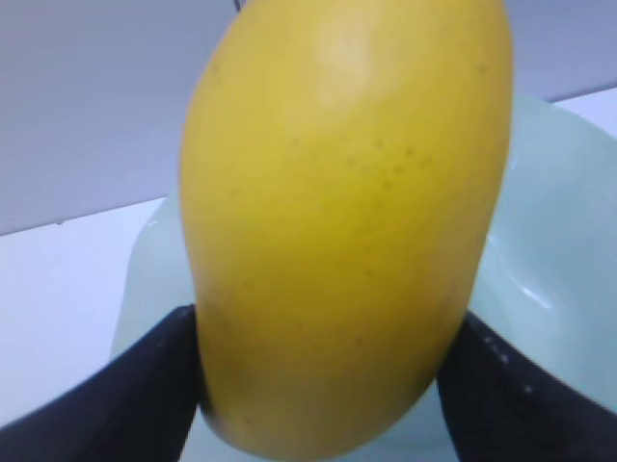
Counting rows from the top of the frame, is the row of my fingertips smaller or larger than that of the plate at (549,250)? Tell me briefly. The row number is larger for the fingertips.
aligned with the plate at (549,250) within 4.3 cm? no
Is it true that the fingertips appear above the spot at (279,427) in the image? Yes.
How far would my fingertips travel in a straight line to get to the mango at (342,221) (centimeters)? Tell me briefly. About 6.1 cm from the mango at (342,221).
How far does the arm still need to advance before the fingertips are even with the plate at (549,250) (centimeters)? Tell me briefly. Approximately 8.9 cm.
